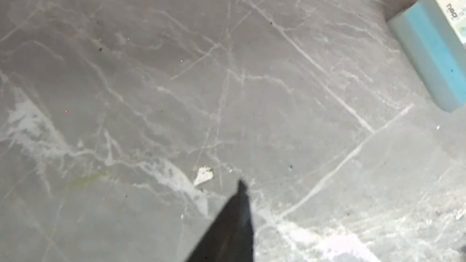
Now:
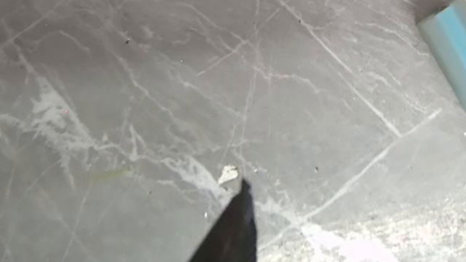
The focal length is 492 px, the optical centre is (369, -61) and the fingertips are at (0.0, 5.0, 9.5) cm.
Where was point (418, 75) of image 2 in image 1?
[389, 71]
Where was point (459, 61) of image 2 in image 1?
[427, 56]
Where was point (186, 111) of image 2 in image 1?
[160, 115]
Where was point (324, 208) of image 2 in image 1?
[300, 206]
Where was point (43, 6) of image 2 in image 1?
[17, 17]
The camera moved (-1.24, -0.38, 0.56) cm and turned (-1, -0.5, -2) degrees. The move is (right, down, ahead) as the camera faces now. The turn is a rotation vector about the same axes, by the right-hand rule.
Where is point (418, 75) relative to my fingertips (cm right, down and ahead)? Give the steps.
In image 1: (389, 71)
Lens distortion: small
With the camera's turn undone = (389, 71) rotated by (1, 0.5, 2) degrees = (389, 63)
Parallax in x = 389 - 418 = -29 px
Pixels from centre = 389 - 369 = 20 px
Depth = (focal length * move right - pixels from centre * move ahead) / parallax = (492 * (-1.24) - 20 * 0.56) / (-29) = (-610.08 - 11.2) / (-29) = -621.28 / (-29) = 21.4 cm
Right of the camera ≈ 2.1 cm
Down from the camera ≈ 5.5 cm
From the fingertips = (right, down, depth) - fingertips = (2.1, 5.5, 21.4) - (0.0, 5.0, 9.5) = (2.1, 0.5, 11.9) cm
Between the fingers? no
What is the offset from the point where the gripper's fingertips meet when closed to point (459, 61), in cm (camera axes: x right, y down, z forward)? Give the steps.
In image 1: (427, 56)
Lens distortion: small
With the camera's turn undone = (427, 56) rotated by (1, 0.5, 2) degrees = (427, 49)
Parallax in x = 427 - 459 = -32 px
Pixels from centre = 427 - 369 = 58 px
Depth = (focal length * move right - pixels from centre * move ahead) / parallax = (492 * (-1.24) - 58 * 0.56) / (-32) = (-610.08 - 32.48) / (-32) = -642.56 / (-32) = 20.1 cm
Right of the camera ≈ 3.7 cm
Down from the camera ≈ 4.6 cm
From the fingertips = (right, down, depth) - fingertips = (3.7, 4.6, 20.1) - (0.0, 5.0, 9.5) = (3.7, -0.4, 10.6) cm
Between the fingers? no
